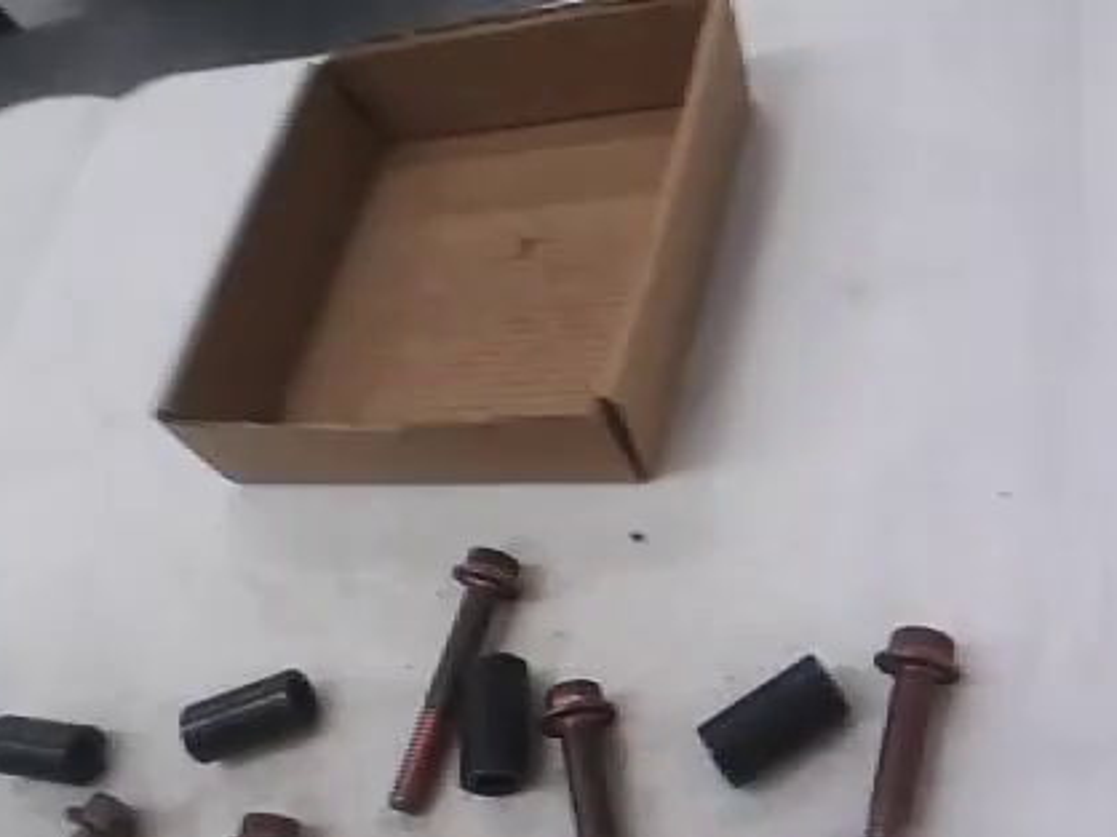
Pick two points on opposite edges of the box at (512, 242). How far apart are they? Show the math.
Real span: about 15.4 cm
Edges: (233, 242), (712, 242)
Apparent span = 712 - 233 = 479 px
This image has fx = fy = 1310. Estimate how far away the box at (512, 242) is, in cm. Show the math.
Depth = focal length * real span / apparent span = 1310 * 15.4 / 479 = 42.1 cm
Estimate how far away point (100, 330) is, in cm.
49.0
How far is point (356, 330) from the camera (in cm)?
44.1
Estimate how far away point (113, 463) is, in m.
0.45
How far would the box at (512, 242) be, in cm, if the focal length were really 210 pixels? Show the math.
Depth = focal length * real span / apparent span = 210 * 15.4 / 479 = 6.8 cm
